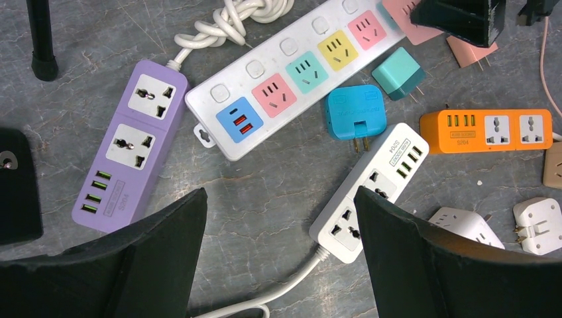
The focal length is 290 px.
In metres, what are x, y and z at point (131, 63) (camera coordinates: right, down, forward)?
(-0.155, -0.098, 0.287)

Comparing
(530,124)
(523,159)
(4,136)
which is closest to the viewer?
(4,136)

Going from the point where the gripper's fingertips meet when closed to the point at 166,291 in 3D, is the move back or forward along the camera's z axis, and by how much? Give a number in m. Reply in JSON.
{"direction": "back", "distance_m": 0.054}

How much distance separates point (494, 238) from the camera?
0.959 feet

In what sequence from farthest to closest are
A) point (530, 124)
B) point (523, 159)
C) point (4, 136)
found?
point (523, 159)
point (530, 124)
point (4, 136)

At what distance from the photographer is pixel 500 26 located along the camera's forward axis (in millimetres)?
206

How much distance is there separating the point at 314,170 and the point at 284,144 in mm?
44

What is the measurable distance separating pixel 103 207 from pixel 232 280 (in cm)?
14.3

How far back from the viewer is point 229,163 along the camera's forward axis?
0.301 metres

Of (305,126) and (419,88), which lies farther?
(419,88)

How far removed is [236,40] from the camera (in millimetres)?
274

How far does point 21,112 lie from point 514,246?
0.572 meters

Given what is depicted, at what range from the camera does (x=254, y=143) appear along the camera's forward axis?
0.279 metres

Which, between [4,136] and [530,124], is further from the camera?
[530,124]

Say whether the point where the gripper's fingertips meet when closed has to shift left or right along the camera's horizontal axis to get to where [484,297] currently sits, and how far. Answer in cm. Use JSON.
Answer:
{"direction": "right", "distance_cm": 4.2}

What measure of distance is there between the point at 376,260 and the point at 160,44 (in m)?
0.290

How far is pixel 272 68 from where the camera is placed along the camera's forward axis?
0.283 meters

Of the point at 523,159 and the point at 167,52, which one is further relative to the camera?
the point at 523,159

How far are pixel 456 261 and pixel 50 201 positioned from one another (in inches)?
13.09

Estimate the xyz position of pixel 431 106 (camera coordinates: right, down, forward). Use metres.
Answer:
(0.177, -0.065, 0.348)

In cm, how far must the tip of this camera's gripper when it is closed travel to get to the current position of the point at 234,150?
13.8

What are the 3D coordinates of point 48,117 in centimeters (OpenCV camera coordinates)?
(-22.7, -4.1, 27.1)

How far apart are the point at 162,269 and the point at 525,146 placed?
1.343 feet

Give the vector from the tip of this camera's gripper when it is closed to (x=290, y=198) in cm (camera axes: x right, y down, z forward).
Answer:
(0.7, 2.3, 16.2)

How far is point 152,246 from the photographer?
86 millimetres

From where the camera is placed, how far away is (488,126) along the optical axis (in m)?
0.326

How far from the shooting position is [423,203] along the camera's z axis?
13.45 inches
